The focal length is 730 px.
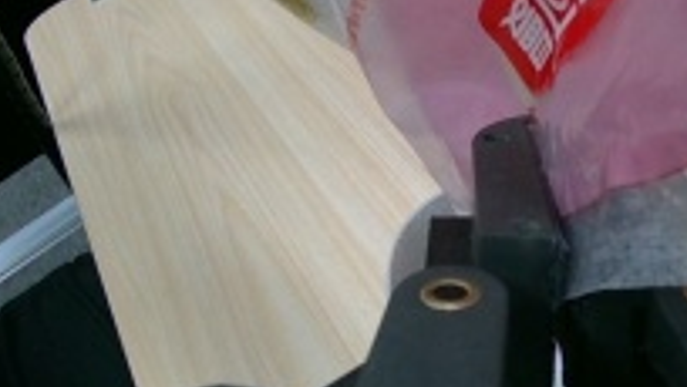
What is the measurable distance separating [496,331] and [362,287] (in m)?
0.24

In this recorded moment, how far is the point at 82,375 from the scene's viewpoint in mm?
439

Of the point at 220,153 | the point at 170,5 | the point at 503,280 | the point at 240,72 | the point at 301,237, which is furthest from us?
the point at 170,5

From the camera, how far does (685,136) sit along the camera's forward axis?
0.240ft

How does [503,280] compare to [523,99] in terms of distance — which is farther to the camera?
[523,99]

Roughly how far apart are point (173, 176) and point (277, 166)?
2.50 inches

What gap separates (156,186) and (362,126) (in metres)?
0.12

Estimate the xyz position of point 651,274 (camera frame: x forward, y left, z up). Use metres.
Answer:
(0.072, -0.032, -0.009)

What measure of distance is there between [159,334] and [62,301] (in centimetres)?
17.3

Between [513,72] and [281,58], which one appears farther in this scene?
[281,58]

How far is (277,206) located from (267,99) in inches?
3.12

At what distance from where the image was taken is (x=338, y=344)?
0.957ft

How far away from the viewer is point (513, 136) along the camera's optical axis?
0.353 feet

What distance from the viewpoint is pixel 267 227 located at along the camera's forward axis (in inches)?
13.67

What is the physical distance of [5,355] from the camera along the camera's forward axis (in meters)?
0.47

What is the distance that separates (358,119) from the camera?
1.194 ft

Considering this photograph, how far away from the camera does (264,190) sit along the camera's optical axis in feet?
1.19

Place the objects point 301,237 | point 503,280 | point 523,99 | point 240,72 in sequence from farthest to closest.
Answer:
point 240,72
point 301,237
point 523,99
point 503,280

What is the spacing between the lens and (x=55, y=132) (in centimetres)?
50.3

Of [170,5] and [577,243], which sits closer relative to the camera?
[577,243]

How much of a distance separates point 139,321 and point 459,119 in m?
0.25

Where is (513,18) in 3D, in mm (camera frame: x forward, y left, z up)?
(106, -25, 26)

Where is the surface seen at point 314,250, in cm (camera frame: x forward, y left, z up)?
(32.6, 1.1, -2.4)
